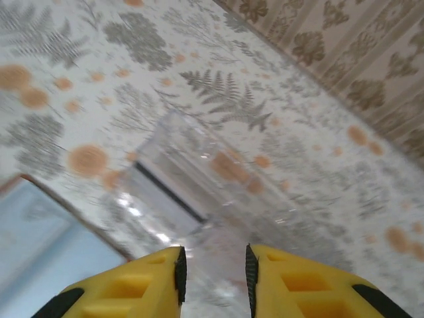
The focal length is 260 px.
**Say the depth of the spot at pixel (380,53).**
The spot at pixel (380,53) sits about 43.2 cm away.

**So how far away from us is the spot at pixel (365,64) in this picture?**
Depth: 45.6 cm.

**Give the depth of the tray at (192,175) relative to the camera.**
Maybe 25.4 cm.

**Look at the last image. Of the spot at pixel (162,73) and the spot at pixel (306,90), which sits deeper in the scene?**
The spot at pixel (306,90) is deeper.

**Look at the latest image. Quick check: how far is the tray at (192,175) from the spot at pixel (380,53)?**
That's roughly 40.1 cm.

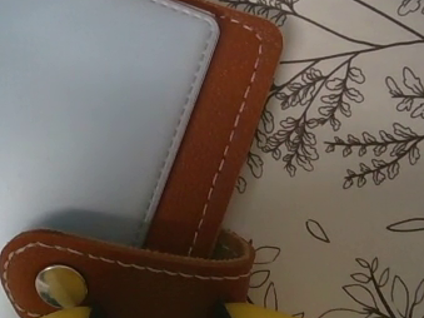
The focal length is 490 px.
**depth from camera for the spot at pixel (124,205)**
Looks like 9.1 cm.

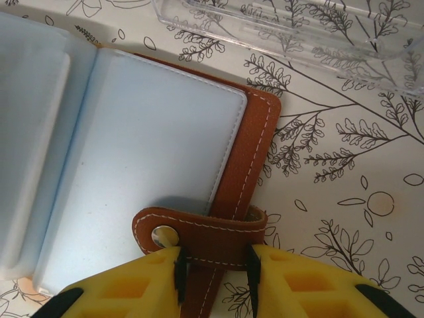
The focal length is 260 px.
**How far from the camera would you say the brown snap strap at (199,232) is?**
The depth is 8.6 cm.

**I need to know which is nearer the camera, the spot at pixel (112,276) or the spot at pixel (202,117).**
The spot at pixel (112,276) is nearer the lens.

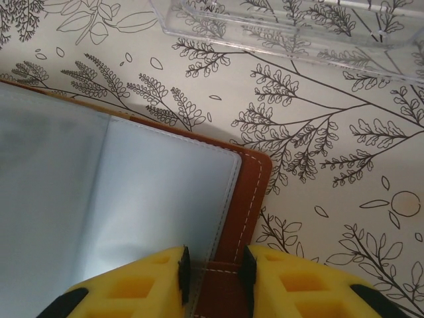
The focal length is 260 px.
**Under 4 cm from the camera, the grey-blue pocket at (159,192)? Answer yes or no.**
no

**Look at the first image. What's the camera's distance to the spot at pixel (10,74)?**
I'd estimate 31.8 cm.

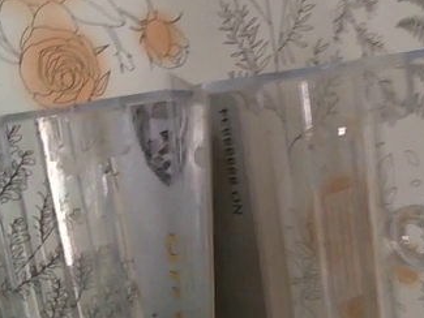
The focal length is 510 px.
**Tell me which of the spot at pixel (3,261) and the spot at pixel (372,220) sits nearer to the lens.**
the spot at pixel (3,261)

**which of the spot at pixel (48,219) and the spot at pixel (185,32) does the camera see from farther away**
Probably the spot at pixel (185,32).

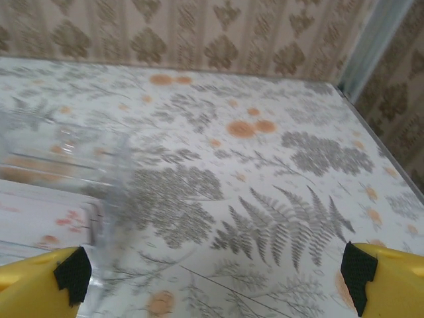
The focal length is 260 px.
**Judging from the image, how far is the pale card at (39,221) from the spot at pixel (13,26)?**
~45.9 cm

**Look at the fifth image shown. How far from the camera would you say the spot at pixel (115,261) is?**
It's roughly 17.9 cm from the lens.

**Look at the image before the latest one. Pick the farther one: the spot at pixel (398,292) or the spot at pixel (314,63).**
It's the spot at pixel (398,292).

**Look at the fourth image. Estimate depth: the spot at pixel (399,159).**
It's roughly 8.9 cm from the lens.

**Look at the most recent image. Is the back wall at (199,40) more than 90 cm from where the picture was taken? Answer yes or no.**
no

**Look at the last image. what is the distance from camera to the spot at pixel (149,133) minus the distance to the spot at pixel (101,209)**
My estimate is 17.1 cm.

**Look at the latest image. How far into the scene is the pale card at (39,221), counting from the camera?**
About 17.7 cm from the camera.

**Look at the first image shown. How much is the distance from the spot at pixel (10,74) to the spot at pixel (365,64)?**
Best guess: 54.5 cm.

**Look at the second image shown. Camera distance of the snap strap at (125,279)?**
About 8.6 cm from the camera.

